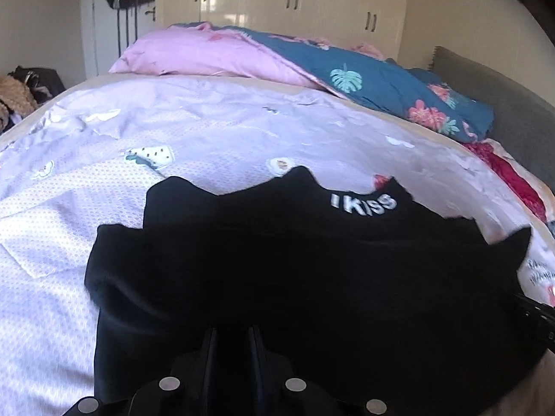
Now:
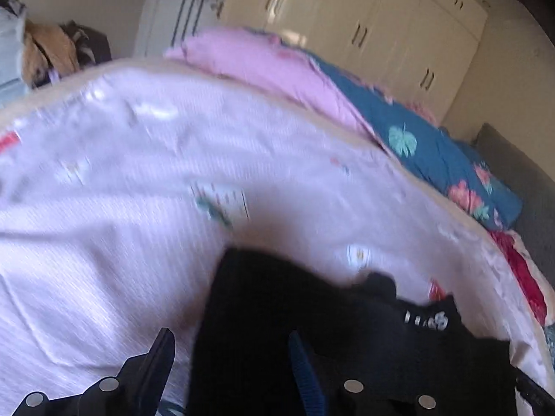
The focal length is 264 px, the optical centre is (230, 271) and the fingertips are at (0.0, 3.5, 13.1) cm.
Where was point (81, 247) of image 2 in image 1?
[50, 205]
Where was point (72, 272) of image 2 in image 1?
[45, 222]
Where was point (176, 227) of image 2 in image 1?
[115, 179]
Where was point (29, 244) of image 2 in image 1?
[16, 217]
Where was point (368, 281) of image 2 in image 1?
[286, 176]
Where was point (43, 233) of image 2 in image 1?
[25, 209]
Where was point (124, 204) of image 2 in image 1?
[78, 177]
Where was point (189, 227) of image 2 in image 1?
[125, 177]
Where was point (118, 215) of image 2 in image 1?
[74, 184]
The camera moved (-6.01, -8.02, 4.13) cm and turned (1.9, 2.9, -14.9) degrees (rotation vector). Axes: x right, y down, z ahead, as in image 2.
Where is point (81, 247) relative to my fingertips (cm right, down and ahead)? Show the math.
In image 1: (50, 205)
Lens distortion: too large to triangulate
Depth ≈ 15.1 cm
Right of the camera ≈ -9.6 cm
Down from the camera ≈ -1.6 cm
Offset = (right, down, depth) − fingertips = (-9.6, -1.6, 15.1) − (0.0, 3.5, 13.1) = (-9.6, -5.1, 2.0) cm
Between the fingers? no
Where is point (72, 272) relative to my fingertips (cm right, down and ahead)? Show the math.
In image 1: (45, 222)
Lens distortion: too large to triangulate
Depth ≈ 14.1 cm
Right of the camera ≈ -9.7 cm
Down from the camera ≈ 0.1 cm
Offset = (right, down, depth) − fingertips = (-9.7, 0.1, 14.1) − (0.0, 3.5, 13.1) = (-9.7, -3.4, 1.0) cm
Between the fingers? no
